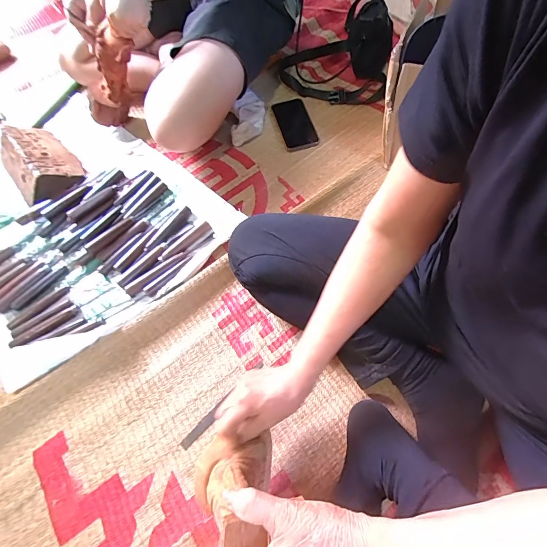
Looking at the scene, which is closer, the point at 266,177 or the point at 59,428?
the point at 59,428

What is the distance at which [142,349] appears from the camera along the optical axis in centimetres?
58.5

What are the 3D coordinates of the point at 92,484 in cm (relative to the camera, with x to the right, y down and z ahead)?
(-25.5, 29.6, 51.2)

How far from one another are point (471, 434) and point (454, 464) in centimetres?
4.5

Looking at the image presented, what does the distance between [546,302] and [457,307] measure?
12.1 centimetres

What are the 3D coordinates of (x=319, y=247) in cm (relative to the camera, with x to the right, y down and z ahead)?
(6.7, -3.9, 48.4)

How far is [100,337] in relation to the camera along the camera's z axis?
1.880 feet

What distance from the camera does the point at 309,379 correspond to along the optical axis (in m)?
0.406

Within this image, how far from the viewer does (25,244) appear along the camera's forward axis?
2.245 ft

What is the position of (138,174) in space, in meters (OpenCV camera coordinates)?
(-0.292, -0.218, 0.739)

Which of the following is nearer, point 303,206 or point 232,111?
point 303,206

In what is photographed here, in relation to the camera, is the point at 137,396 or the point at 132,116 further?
the point at 132,116

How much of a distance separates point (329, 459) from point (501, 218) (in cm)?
41.8

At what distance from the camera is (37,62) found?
93.1 cm

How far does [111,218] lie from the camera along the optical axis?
2.264 ft

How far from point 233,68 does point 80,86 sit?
0.482 m

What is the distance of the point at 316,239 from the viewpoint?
0.491m

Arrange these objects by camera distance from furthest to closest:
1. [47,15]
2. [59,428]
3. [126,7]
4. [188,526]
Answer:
1. [47,15]
2. [126,7]
3. [59,428]
4. [188,526]

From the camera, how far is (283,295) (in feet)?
1.647

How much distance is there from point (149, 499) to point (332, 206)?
55.6cm

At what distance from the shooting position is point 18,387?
556 mm

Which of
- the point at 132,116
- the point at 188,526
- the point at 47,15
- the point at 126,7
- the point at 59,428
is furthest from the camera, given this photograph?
the point at 47,15

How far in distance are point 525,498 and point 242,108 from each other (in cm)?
76.5
